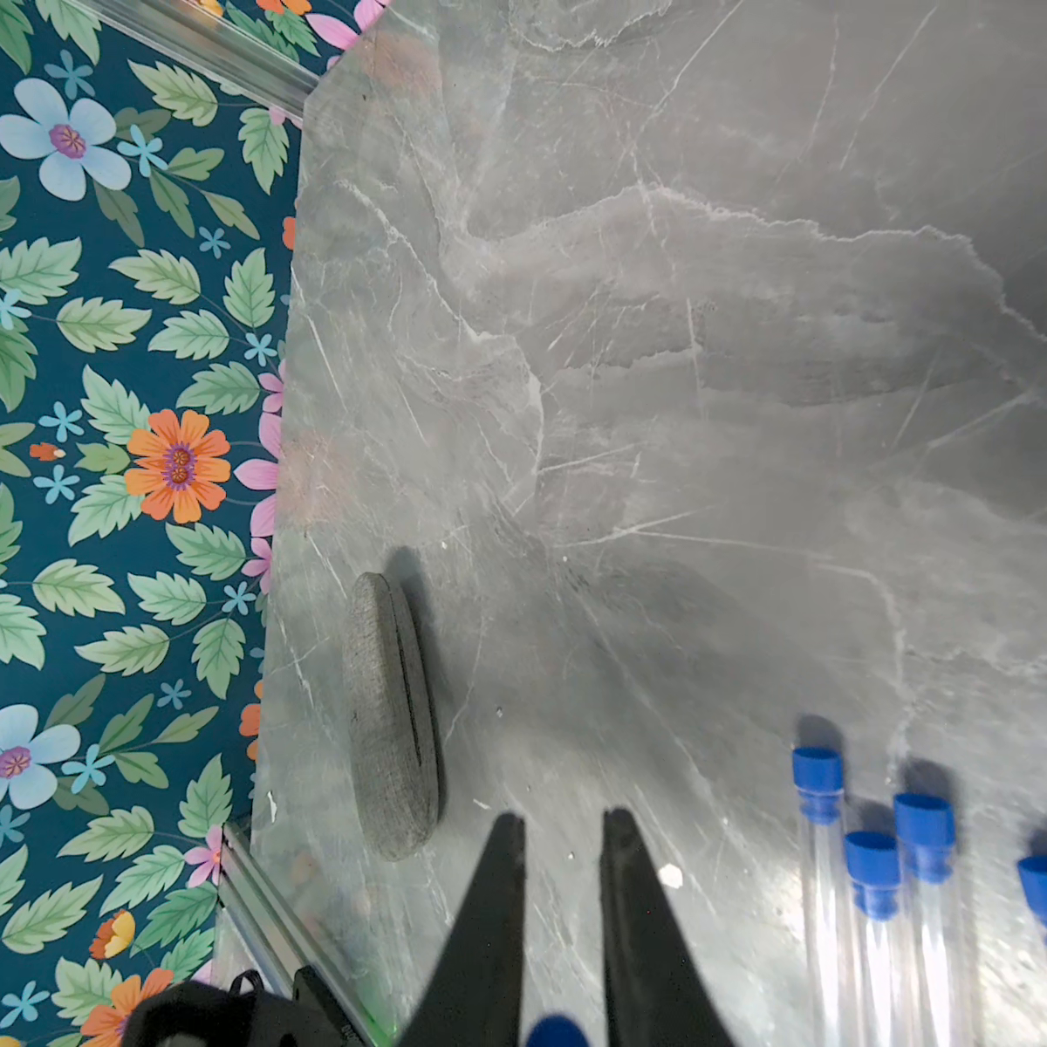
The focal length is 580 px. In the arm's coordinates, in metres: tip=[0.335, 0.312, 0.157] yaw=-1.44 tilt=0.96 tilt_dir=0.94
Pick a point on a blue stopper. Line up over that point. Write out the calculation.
Blue stopper: pixel (873, 852)
Spot straight below the gripper: (869, 720)
Gap right in the image ≈ 0.002 m
Gap up in the image ≈ -0.036 m
Image right, in the arm's axes = (cos(yaw), sin(yaw)) = (cos(-1.44), sin(-1.44)) = (0.130, -0.991)
Image up, in the arm's axes = (-sin(yaw), cos(yaw)) = (0.991, 0.130)
Move = gap right × image right + gap up × image up = 0.002 × (0.130, -0.991) + (-0.036) × (0.991, 0.130) = (-0.035, -0.007) m
New position = tip + move = (0.335, 0.312) + (-0.035, -0.007) = (0.300, 0.305) m
Distance to move = √((-0.035)² + (-0.007)²) = 0.036 m
Lined up already (within 0.02 m)? 0.036 ≥ 0.02, so no
